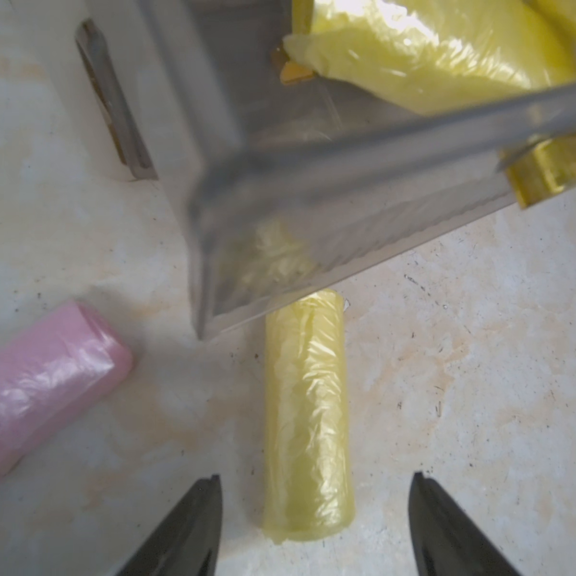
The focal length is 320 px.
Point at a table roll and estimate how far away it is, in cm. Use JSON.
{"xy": [310, 509], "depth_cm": 13.0}
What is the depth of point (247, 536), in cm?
14.3
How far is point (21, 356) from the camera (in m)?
0.113
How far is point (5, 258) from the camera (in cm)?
14.1
